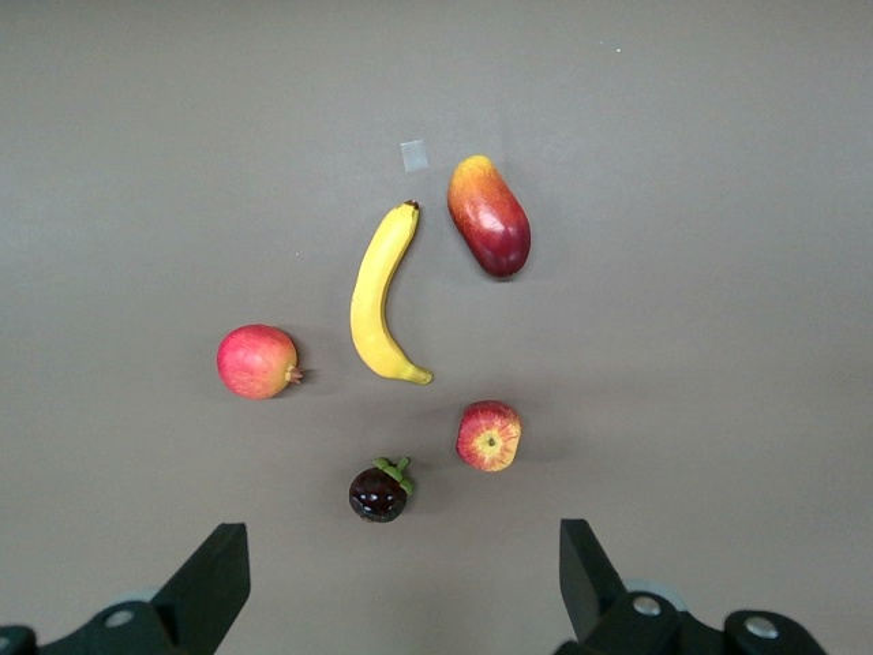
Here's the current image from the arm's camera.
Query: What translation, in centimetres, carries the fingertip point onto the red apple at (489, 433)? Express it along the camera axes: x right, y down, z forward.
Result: (5.8, 3.6, 35.8)
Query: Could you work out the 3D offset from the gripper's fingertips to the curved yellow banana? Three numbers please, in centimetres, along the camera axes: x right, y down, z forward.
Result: (-5.5, -4.8, 38.0)
